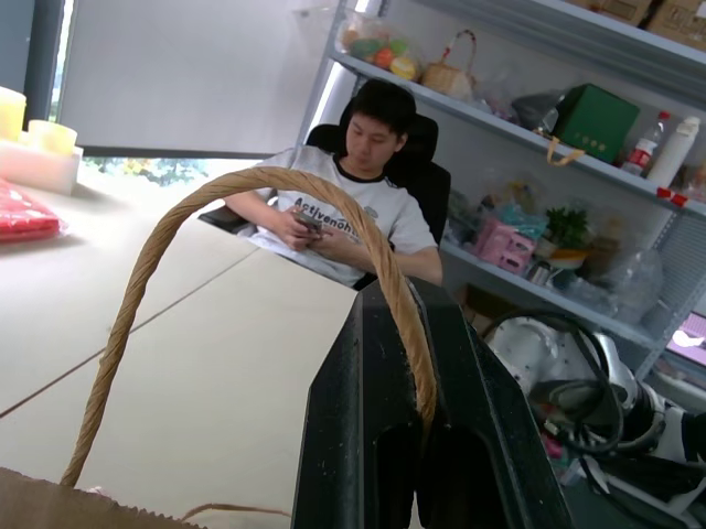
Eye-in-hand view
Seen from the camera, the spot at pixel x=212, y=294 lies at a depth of 580 mm.
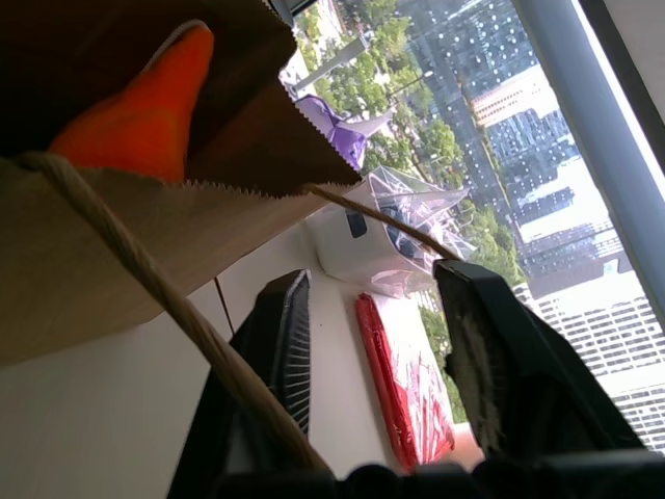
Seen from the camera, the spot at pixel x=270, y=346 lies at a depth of 69 mm.
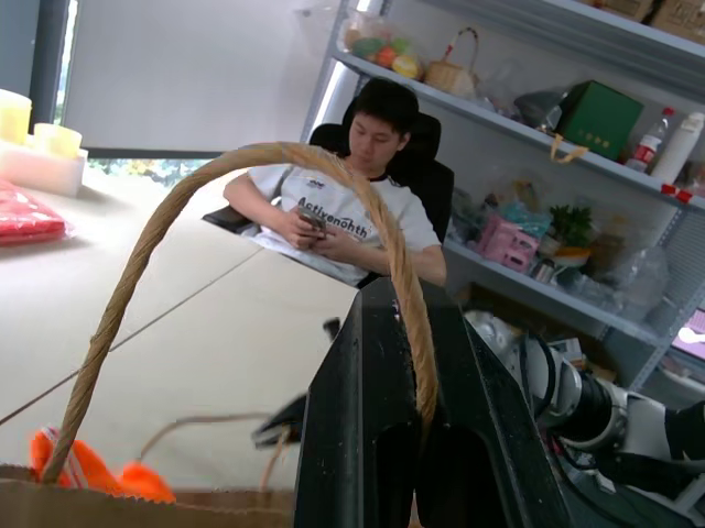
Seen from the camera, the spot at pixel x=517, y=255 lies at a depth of 1557 mm.
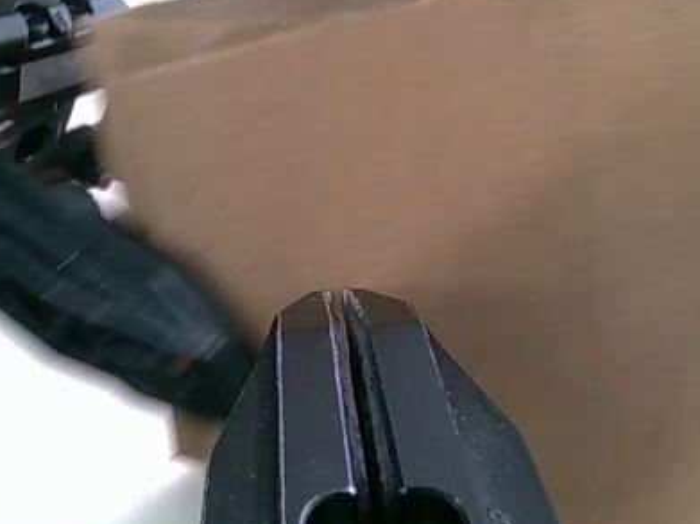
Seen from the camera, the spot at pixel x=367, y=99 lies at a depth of 94 mm.
